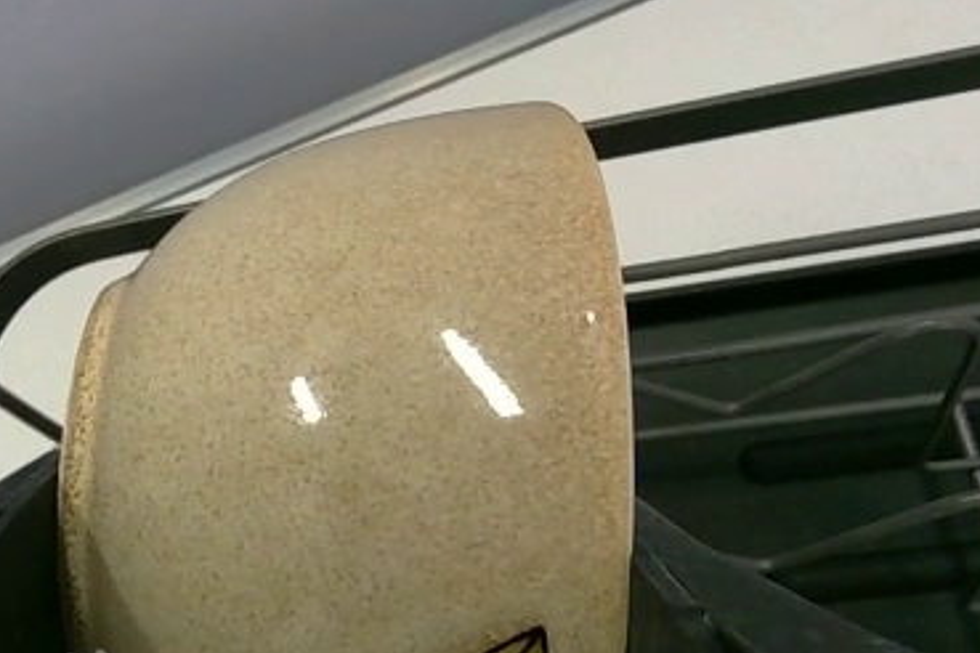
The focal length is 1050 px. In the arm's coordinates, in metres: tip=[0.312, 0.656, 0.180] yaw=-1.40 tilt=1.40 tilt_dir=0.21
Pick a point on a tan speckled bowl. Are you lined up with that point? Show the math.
Tan speckled bowl: pixel (354, 465)
Where the gripper would land, going straight down: (313, 480)
Gap right in the image ≈ 0.016 m
Gap up in the image ≈ -0.016 m
Image right, in the arm's axes = (cos(yaw), sin(yaw)) = (cos(-1.40), sin(-1.40)) = (0.170, -0.985)
Image up, in the arm's axes = (-sin(yaw), cos(yaw)) = (0.985, 0.170)
Move = gap right * image right + gap up * image up = 0.016 * (0.170, -0.985) + (-0.016) * (0.985, 0.170) = (-0.013, -0.018) m
Goal = tip + move = (0.312, 0.656) + (-0.013, -0.018) = (0.299, 0.638) m
Length of the move = sqrt((-0.013)^2 + (-0.018)^2) = 0.022 m
Lined up (within 0.02 m)? 0.022 >= 0.02, so no
